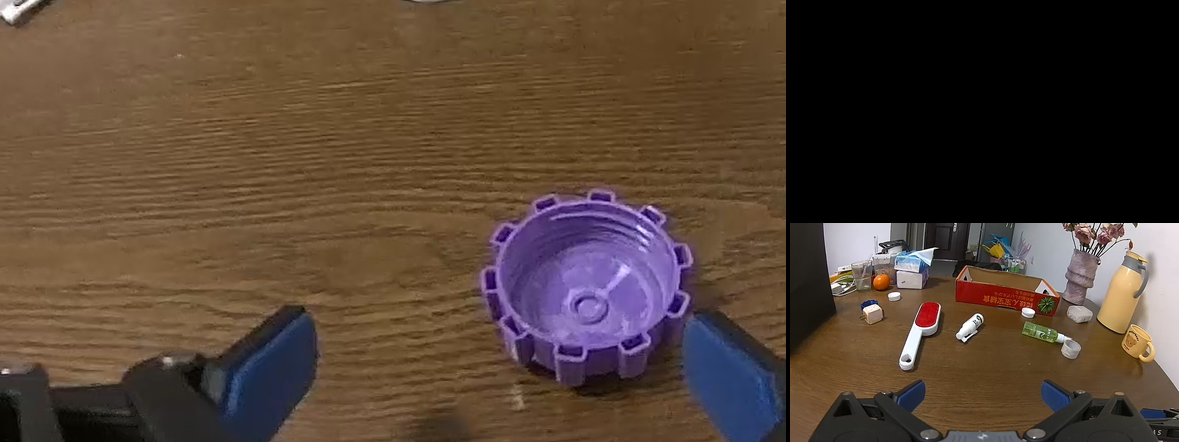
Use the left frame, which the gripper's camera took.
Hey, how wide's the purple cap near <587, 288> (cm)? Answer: 5.4
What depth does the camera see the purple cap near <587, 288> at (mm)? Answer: 202
